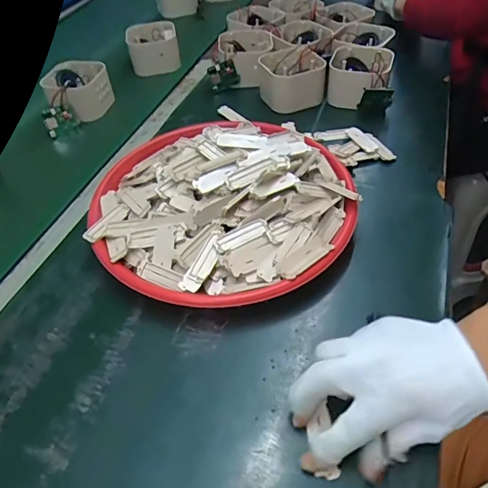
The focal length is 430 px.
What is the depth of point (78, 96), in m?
0.660
